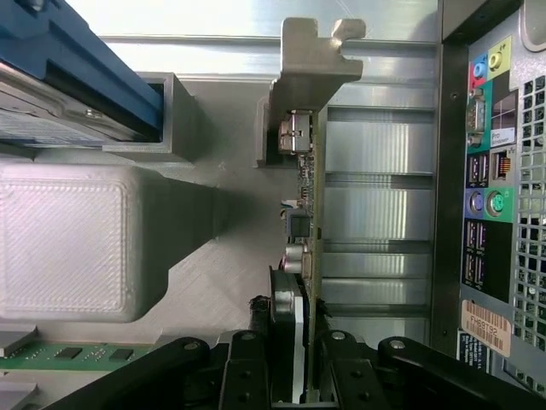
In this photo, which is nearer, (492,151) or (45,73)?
(45,73)

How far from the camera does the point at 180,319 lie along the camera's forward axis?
0.653 feet

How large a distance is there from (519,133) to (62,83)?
0.571 feet

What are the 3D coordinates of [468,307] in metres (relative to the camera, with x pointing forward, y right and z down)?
(0.180, 0.107, 0.054)

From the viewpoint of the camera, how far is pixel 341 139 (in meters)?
0.201

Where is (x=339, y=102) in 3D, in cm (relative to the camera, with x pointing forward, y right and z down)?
(20.1, 4.0, -6.3)

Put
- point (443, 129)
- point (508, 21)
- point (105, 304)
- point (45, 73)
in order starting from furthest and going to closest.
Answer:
1. point (443, 129)
2. point (508, 21)
3. point (45, 73)
4. point (105, 304)

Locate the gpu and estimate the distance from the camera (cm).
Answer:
(309, 171), 13.0 cm

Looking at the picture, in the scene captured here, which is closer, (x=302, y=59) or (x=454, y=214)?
(x=302, y=59)

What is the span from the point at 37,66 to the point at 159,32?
5.63 inches

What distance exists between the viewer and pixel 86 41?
94 millimetres

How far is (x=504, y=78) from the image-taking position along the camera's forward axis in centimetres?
15.6

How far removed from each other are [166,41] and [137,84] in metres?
0.088

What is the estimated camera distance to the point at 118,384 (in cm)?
8.0

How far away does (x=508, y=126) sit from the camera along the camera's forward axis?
153 mm

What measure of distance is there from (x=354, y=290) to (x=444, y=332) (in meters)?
0.054

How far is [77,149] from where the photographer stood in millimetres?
190

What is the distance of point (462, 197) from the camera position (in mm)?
186
